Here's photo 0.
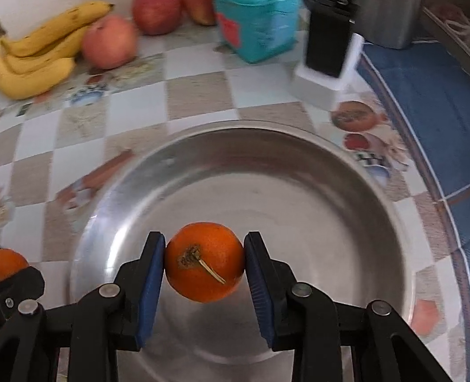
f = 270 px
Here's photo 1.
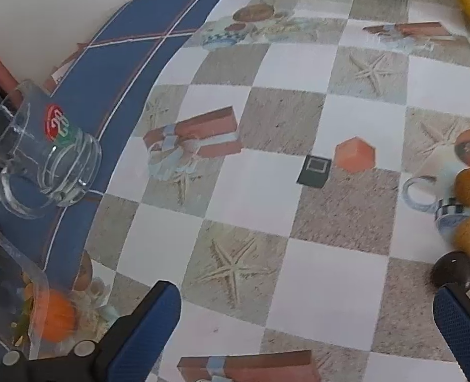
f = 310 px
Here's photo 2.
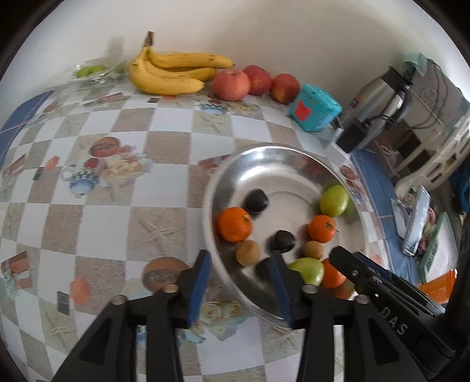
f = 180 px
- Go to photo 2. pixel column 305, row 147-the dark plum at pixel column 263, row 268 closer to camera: The dark plum at pixel column 263, row 268.
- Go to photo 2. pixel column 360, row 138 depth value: 26.6 cm.
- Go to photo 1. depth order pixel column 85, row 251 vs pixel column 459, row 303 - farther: Pixel column 85, row 251.
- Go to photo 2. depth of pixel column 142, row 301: 7.0 cm.
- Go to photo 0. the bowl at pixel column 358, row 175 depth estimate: 18.1 cm.
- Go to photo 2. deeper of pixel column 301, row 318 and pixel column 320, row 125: Pixel column 320, row 125.
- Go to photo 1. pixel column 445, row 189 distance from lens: 17.2 cm.
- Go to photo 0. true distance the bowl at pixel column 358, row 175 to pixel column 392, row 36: 24.9 cm.
